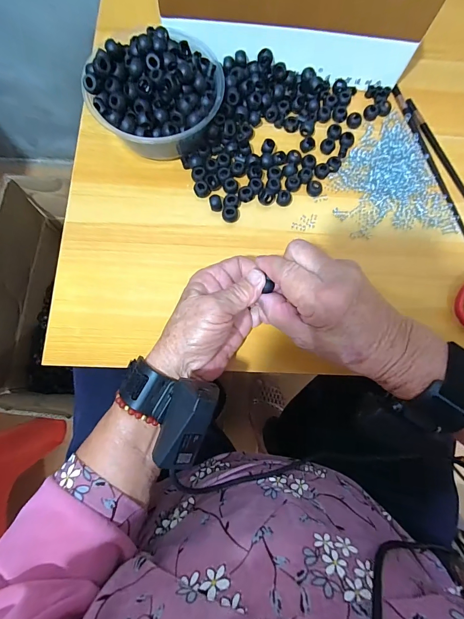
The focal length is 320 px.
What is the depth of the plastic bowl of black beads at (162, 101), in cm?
34.8
